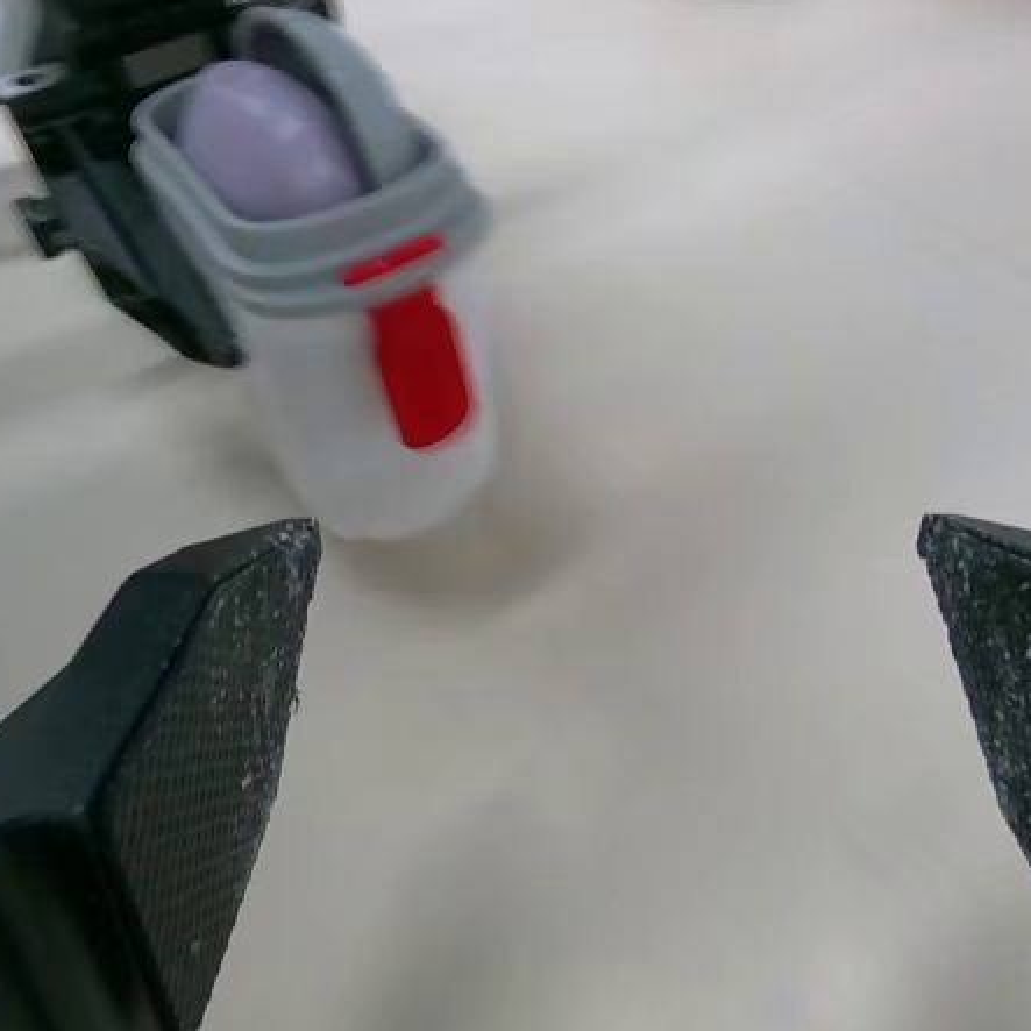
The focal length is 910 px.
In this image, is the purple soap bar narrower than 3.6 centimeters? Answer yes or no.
Yes.
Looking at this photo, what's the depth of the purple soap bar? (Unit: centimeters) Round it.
15
